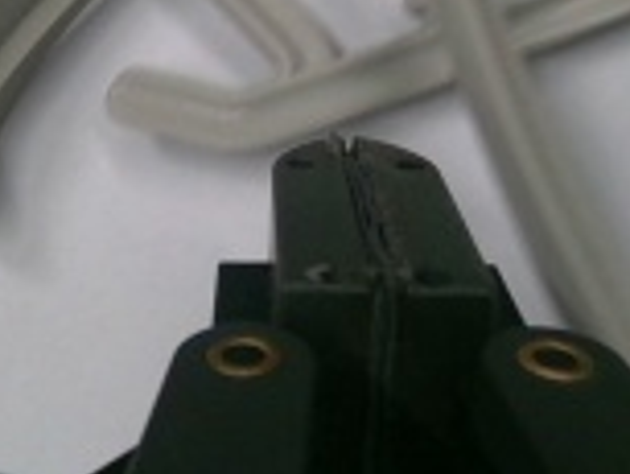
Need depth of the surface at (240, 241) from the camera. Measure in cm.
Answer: 15.4 cm.
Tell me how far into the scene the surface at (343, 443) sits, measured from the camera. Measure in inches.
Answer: 3.1 in.
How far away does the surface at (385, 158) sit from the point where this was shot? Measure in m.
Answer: 0.113 m.
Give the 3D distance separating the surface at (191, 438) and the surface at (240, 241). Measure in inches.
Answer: 3.6 in.
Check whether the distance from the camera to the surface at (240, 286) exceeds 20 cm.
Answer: No.
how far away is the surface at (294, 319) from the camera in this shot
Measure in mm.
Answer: 78 mm.
